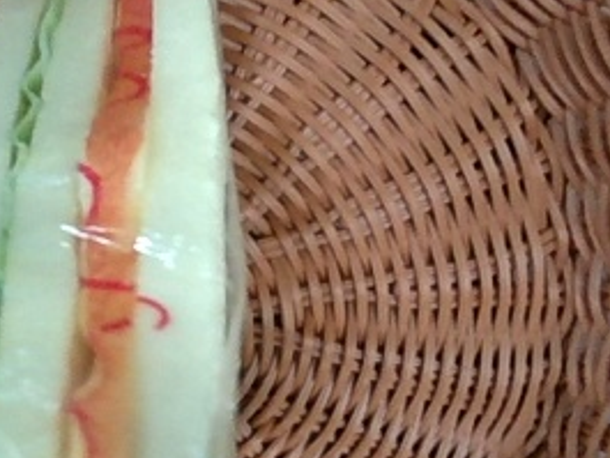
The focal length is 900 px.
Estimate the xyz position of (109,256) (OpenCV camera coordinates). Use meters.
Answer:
(-0.032, 0.005, 0.143)

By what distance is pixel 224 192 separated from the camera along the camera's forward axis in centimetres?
15.9

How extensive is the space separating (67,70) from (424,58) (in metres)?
0.09

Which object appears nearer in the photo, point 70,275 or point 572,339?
point 70,275

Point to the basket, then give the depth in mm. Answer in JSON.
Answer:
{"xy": [569, 139], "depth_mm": 210}

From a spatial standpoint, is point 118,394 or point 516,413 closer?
point 118,394

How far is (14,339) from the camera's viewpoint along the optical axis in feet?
0.44

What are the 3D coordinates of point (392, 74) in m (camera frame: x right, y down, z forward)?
(0.020, -0.036, 0.212)

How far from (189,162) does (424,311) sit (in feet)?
0.29

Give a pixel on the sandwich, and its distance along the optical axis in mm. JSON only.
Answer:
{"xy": [77, 394], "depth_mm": 131}

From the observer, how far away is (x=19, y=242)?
0.471 ft

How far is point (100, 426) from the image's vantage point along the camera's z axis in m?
0.13

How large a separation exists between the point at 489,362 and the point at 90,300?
12.1 centimetres

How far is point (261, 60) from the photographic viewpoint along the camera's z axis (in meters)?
0.21

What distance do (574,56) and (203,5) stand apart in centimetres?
8.1

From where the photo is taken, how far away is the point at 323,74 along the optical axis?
0.21 m

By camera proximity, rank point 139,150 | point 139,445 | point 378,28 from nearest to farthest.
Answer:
point 139,445 < point 139,150 < point 378,28

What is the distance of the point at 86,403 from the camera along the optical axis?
0.13 m

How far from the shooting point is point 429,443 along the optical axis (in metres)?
0.23
